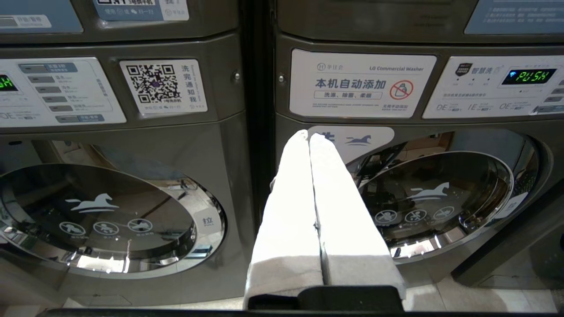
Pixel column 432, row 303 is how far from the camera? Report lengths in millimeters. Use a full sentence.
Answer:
From where the picture was taken, pixel column 432, row 303 is about 1088 mm away.
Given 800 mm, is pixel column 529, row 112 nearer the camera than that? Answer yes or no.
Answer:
yes
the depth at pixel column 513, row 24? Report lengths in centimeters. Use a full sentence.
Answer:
Seen from the camera, pixel column 513, row 24 lies at a depth of 34.5 cm.
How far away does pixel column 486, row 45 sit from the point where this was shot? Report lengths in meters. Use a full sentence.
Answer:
Relative to the camera, pixel column 486, row 45 sits at a depth of 0.368 m.
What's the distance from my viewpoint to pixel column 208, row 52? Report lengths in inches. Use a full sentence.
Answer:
The depth of pixel column 208, row 52 is 14.6 in.
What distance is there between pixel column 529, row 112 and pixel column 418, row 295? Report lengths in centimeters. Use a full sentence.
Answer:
The 3D distance between pixel column 529, row 112 and pixel column 418, row 295 comes to 89.0 cm.
